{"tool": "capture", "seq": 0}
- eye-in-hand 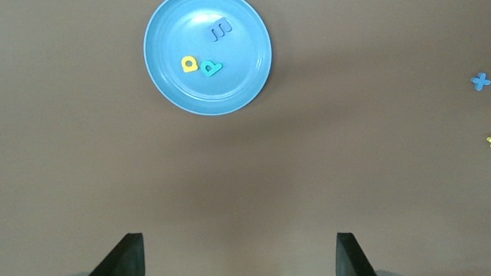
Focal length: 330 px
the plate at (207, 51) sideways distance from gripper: 0.077 meters to the left
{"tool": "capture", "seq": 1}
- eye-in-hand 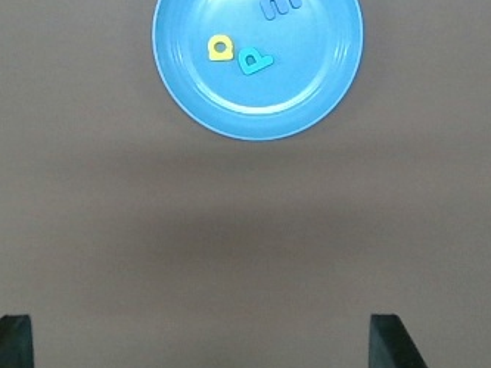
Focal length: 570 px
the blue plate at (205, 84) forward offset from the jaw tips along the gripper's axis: 0.402 meters
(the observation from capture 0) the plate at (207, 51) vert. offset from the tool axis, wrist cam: 0.135 meters up
